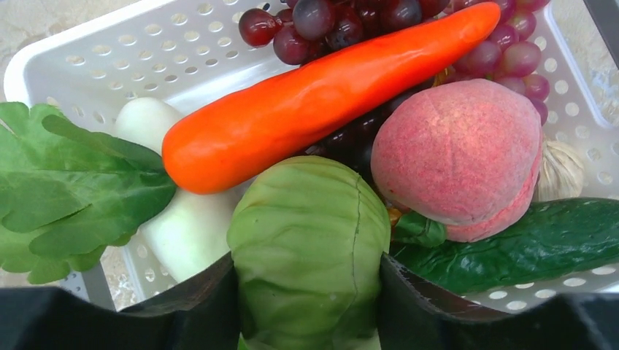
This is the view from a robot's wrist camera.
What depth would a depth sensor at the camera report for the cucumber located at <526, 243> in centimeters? 14.5
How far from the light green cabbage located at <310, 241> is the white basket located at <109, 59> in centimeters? 15.7
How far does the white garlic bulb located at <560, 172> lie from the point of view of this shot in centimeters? 18.0
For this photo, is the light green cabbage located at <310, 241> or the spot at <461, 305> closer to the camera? spot at <461, 305>
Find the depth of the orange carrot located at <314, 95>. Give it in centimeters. 13.7
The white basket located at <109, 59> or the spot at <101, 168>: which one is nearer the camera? spot at <101, 168>
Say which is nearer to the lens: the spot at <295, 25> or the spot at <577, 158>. spot at <295, 25>
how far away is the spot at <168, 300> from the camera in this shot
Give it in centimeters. 7.9
